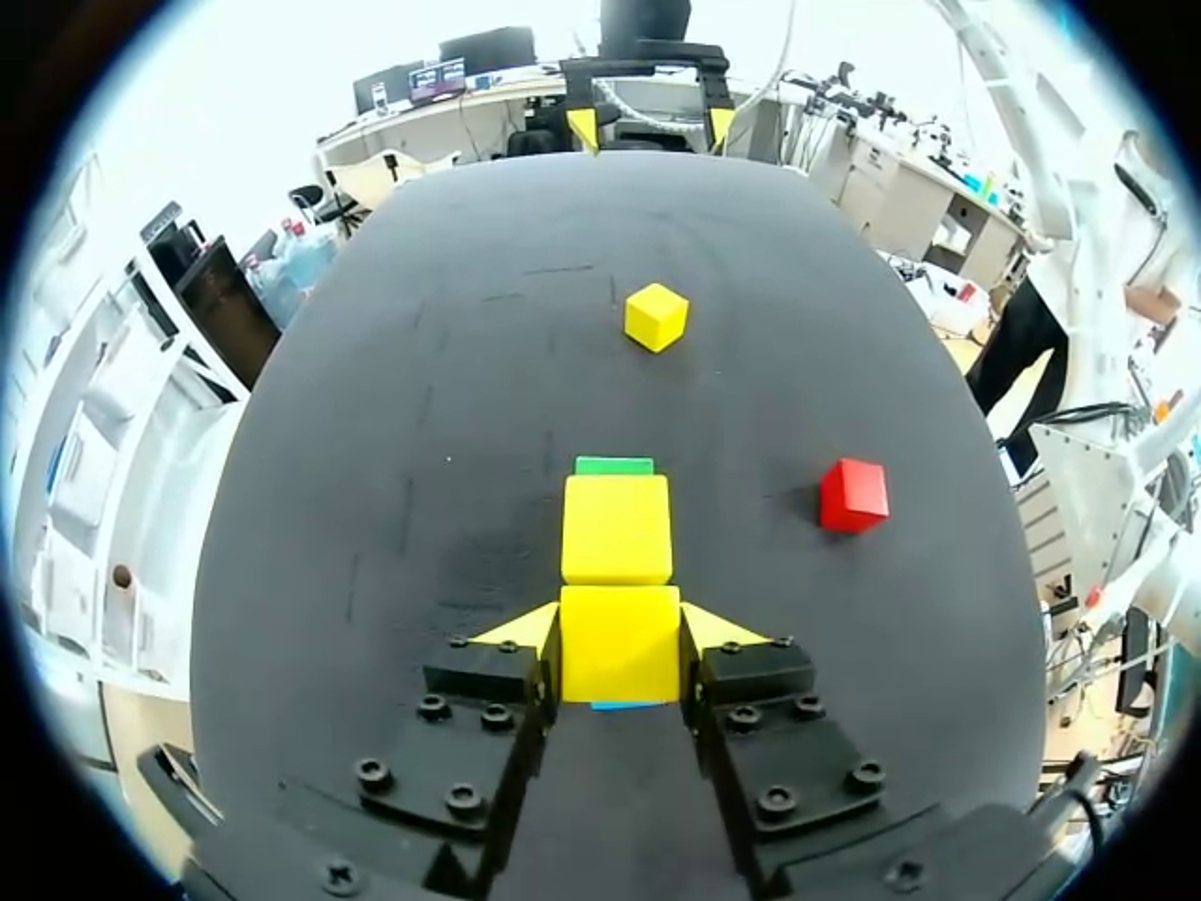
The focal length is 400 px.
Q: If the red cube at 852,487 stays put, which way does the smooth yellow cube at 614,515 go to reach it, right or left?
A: Right
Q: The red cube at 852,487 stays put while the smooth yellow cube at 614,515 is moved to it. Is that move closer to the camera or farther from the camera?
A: Farther
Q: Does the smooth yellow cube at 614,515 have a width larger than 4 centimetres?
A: No
